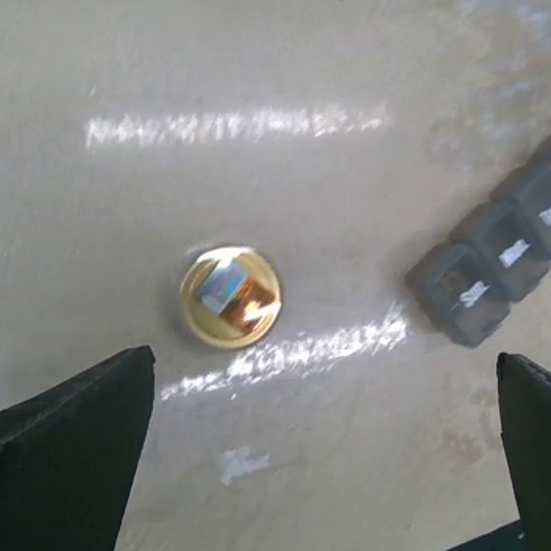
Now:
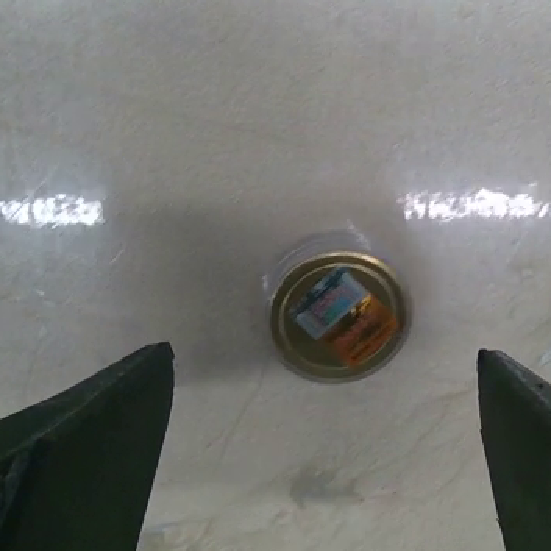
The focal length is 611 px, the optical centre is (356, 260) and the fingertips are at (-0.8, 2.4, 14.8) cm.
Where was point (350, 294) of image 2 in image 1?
[238, 276]
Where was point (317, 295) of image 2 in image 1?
[214, 280]
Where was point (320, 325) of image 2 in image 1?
[219, 303]
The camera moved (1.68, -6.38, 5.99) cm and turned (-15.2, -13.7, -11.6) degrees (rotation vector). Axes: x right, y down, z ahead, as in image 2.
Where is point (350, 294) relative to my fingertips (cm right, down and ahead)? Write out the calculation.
Match in image 1: (238, 276)
Lens distortion: small
Corrected for the turn = (238, 276) rotated by (15.2, 13.7, 11.6) degrees = (400, 103)
Disparity in y = 103 - 294 = -191 px
Pixels from centre = 103 - 260 = -157 px
Depth = (focal length * move down - pixels from centre * move ahead) / disparity = (611 * (-6.38) - (-157) * 5.99) / (-191) = (-3898.18 - (-940.43)) / (-191) = -2957.75 / (-191) = 15.5 cm
Right of the camera = (x - centre x) * depth / focal length = (350 - 356) * 15.5 / 611 = -0.2 cm
Down from the camera = (y - centre y) * depth / focal length = (294 - 260) * 15.5 / 611 = 0.9 cm
Offset = (right, down, depth) - fingertips = (-0.2, 0.9, 15.5) - (-0.8, 2.4, 14.8) = (0.6, -1.5, 0.7) cm
Between the fingers? no
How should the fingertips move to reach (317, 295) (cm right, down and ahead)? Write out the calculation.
Match in image 1: (214, 280)
Lens distortion: small
Corrected for the turn = (214, 280) rotated by (15.2, 13.7, 11.6) degrees = (376, 103)
Disparity in y = 103 - 295 = -192 px
Pixels from centre = 103 - 260 = -157 px
Depth = (focal length * move down - pixels from centre * move ahead) / disparity = (611 * (-6.38) - (-157) * 5.99) / (-192) = (-3898.18 - (-940.43)) / (-192) = -2957.75 / (-192) = 15.4 cm
Right of the camera = (x - centre x) * depth / focal length = (317 - 356) * 15.4 / 611 = -1.0 cm
Down from the camera = (y - centre y) * depth / focal length = (295 - 260) * 15.4 / 611 = 0.9 cm
Offset = (right, down, depth) - fingertips = (-1.0, 0.9, 15.4) - (-0.8, 2.4, 14.8) = (-0.2, -1.5, 0.6) cm
Between the fingers? no
